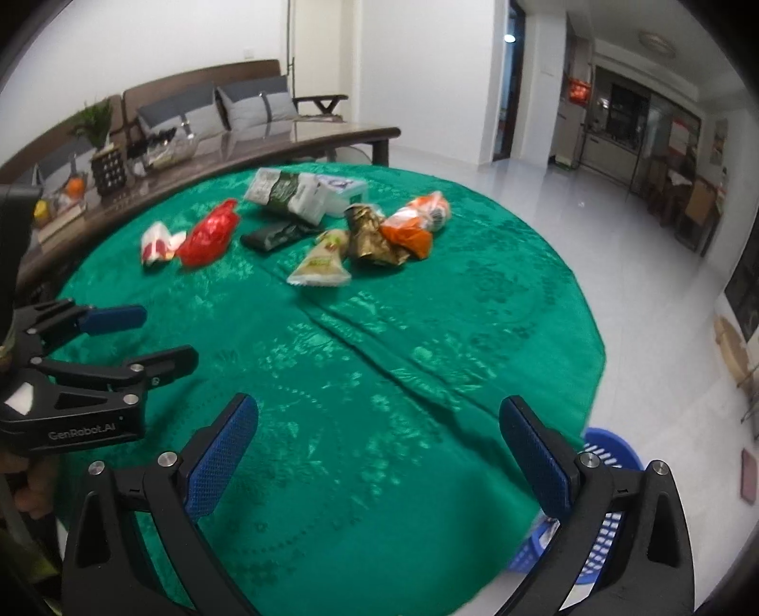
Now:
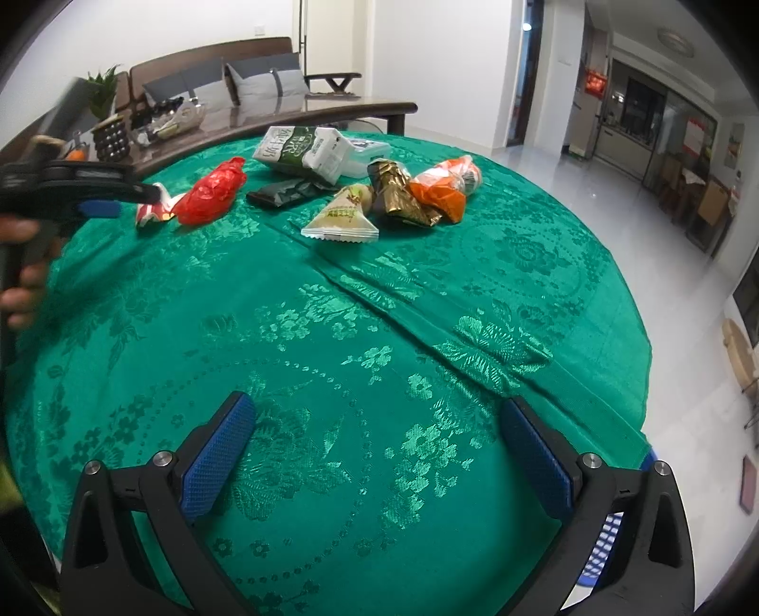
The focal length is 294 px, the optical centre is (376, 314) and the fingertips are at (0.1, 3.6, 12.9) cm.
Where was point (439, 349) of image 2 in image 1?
[395, 373]
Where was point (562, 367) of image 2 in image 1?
[498, 386]
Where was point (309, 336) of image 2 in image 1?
[296, 365]
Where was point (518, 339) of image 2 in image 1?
[461, 365]
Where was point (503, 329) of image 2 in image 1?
[449, 356]
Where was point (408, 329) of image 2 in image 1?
[372, 359]
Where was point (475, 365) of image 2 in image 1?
[421, 385]
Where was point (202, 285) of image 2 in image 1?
[207, 323]
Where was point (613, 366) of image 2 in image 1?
[555, 381]
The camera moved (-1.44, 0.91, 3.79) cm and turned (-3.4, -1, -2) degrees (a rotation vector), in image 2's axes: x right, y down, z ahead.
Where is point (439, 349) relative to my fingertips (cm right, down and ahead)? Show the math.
Same point in image 1: (395, 373)
Lens distortion: small
With the camera's turn undone = (395, 373) rotated by (3.4, 1, 2) degrees = (398, 356)
Disparity in x = 398 - 439 = -41 px
Pixels from centre = 398 - 376 = 22 px
Depth = (focal length · move right - pixels from centre · move ahead) / disparity = (294 · (-1.44) - 22 · 3.79) / (-41) = (-423.36 - 83.38) / (-41) = -506.74 / (-41) = 12.4 cm
Right of the camera = (x - centre x) · depth / focal length = (439 - 376) · 12.4 / 294 = 2.7 cm
Down from the camera = (y - centre y) · depth / focal length = (349 - 314) · 12.4 / 294 = 1.5 cm
Offset = (right, down, depth) - fingertips = (2.7, 1.5, 12.4) - (0.1, 3.6, 12.9) = (2.6, -2.1, -0.5) cm
Between the fingers? no
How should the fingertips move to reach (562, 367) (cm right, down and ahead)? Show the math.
Same point in image 1: (498, 386)
Lens distortion: too large to triangulate
Depth ≈ 10.9 cm
Right of the camera ≈ 8.2 cm
Down from the camera ≈ 2.3 cm
Offset = (right, down, depth) - fingertips = (8.2, 2.3, 10.9) - (0.1, 3.6, 12.9) = (8.1, -1.3, -2.0) cm
Between the fingers? no
